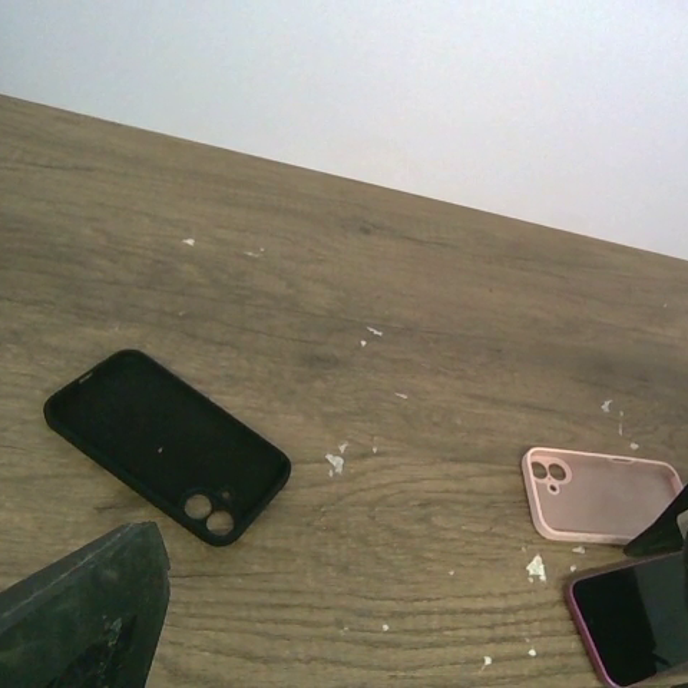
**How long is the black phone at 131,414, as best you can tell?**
I'd guess 15.4 centimetres.

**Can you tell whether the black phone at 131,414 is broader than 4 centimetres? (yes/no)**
yes

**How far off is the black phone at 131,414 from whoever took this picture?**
Maybe 37.1 centimetres.

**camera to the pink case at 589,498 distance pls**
Close to 46.0 centimetres.

